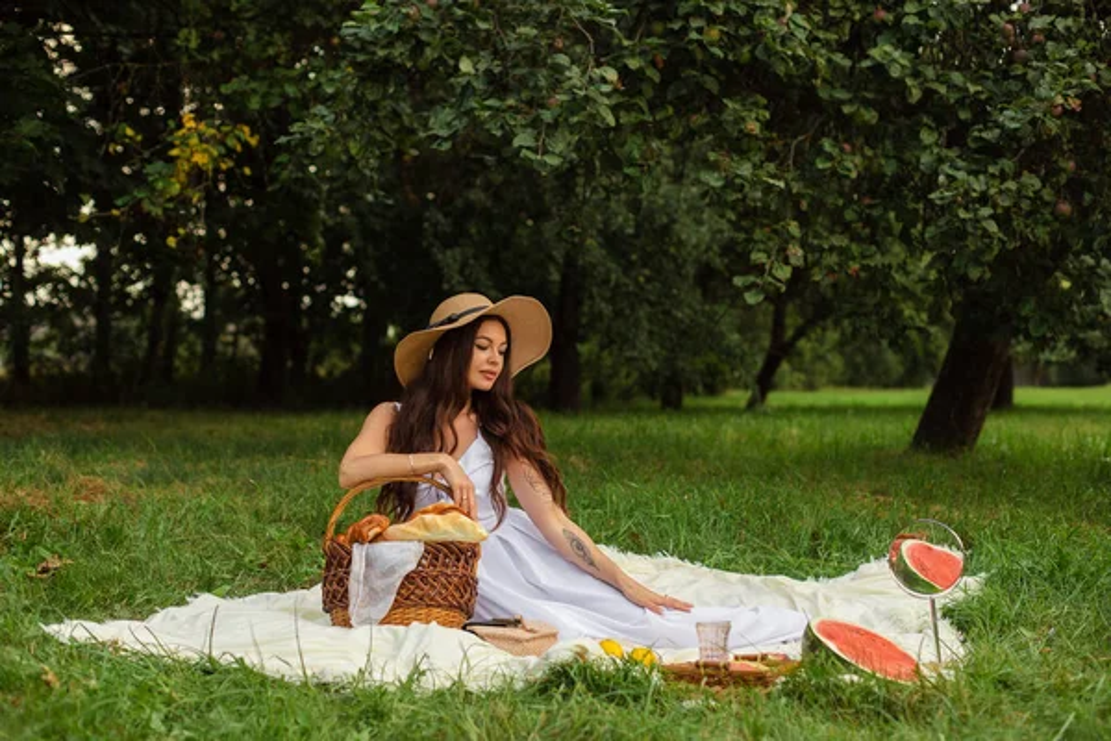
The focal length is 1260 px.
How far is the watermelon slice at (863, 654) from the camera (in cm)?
388.3
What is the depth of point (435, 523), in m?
4.402
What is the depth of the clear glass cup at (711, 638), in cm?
400.0
